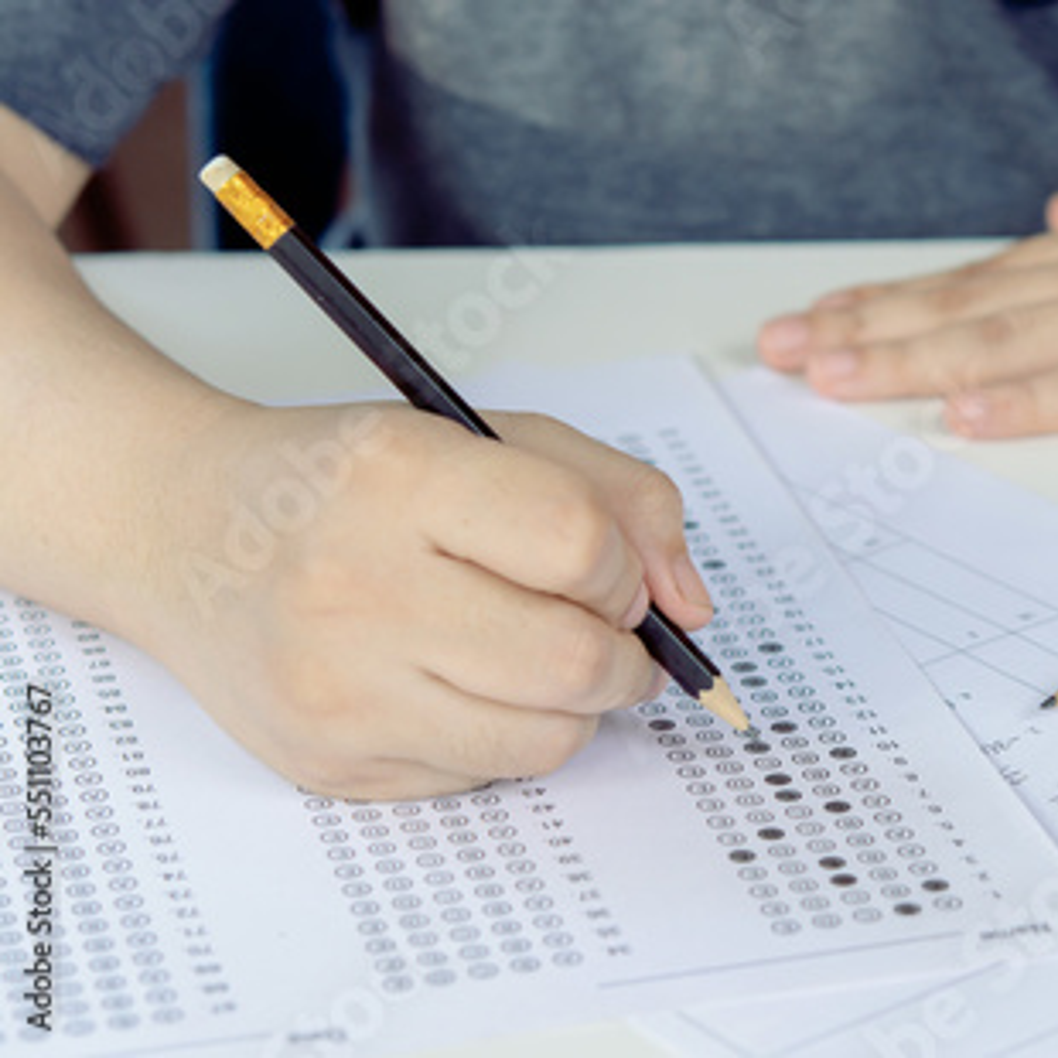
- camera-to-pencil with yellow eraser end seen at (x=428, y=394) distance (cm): 63.0
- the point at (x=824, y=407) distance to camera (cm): 79.9
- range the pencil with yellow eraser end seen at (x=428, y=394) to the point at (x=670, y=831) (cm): 9.8
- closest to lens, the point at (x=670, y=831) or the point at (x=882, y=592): point at (x=670, y=831)
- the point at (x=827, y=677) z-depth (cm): 66.3
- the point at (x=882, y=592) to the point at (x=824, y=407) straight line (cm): 10.9
